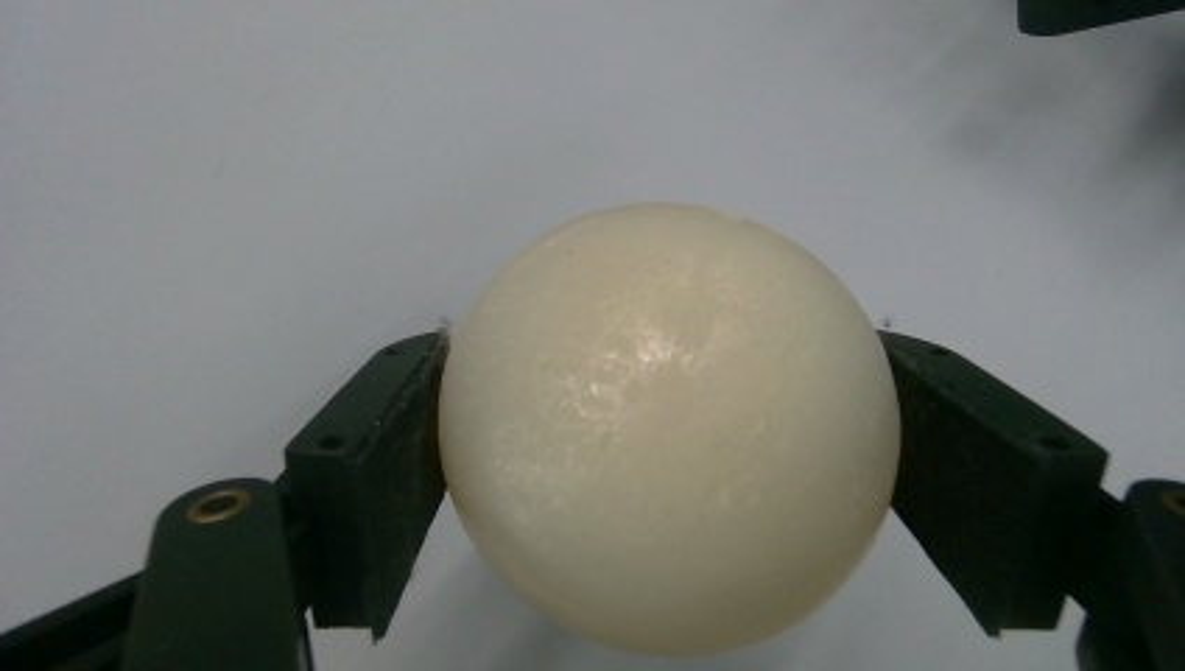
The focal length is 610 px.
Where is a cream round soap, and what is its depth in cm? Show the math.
Position in the image: (669, 398)
Opposite edges: (507, 266), (832, 590)
Size in pixels = sqrt((832 - 507)^2 + (590 - 266)^2) = 459 px
Real size: about 6.0 cm
Distance from the camera = focal length * real size / size in pixels = 610 * 6.0 / 459 = 8.0 cm
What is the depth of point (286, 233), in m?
0.189
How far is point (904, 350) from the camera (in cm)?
9.0
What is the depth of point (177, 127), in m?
0.210
